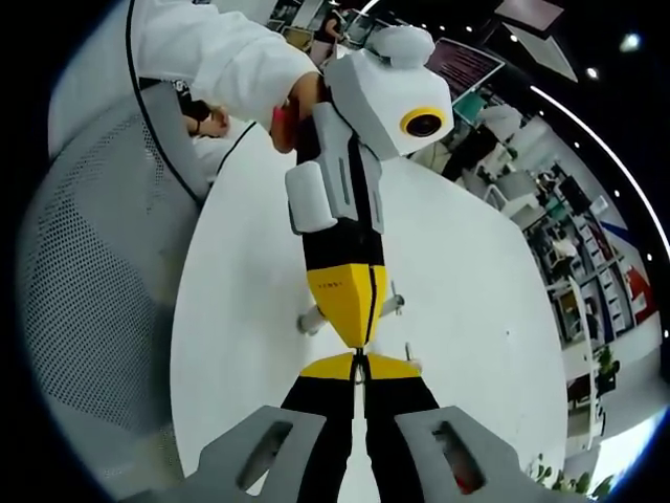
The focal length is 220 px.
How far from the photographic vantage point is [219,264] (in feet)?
0.69

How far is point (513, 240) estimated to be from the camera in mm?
710

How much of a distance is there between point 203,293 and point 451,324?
1.135 feet

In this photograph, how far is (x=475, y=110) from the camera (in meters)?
1.21

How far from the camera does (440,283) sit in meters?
0.36

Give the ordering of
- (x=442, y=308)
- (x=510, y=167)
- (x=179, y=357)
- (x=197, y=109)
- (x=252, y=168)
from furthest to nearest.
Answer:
(x=510, y=167) > (x=197, y=109) > (x=442, y=308) > (x=252, y=168) > (x=179, y=357)

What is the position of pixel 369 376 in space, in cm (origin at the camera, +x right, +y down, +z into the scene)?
(0.8, 4.9, 8.2)

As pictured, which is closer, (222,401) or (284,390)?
(222,401)

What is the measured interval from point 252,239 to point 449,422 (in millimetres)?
253

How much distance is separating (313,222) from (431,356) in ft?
0.87

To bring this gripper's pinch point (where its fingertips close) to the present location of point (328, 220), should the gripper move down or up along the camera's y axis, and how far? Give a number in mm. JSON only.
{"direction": "up", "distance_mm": 78}

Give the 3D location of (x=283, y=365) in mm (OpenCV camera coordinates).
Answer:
(-65, 105, 191)

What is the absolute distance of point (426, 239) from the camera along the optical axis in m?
0.40

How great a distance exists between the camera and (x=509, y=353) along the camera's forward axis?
361 millimetres

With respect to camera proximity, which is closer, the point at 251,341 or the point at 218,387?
the point at 218,387

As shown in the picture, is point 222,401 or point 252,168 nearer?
point 222,401

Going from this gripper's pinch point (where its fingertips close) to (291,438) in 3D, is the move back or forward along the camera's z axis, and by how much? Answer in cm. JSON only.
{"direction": "back", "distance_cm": 8.1}

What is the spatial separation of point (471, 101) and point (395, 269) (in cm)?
169.2

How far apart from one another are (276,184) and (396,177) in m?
0.28

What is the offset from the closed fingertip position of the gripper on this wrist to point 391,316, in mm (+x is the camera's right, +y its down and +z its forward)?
(49, 16, 152)

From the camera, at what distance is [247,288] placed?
214 millimetres

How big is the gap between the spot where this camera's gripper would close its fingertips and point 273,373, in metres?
0.11

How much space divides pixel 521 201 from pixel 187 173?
364.2 cm

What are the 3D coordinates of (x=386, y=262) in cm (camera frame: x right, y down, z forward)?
(5.4, 0.8, 32.3)

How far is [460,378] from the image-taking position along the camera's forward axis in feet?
0.90

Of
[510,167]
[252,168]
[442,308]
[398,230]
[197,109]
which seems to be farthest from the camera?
[510,167]

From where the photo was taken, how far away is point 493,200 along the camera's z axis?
5.531 ft
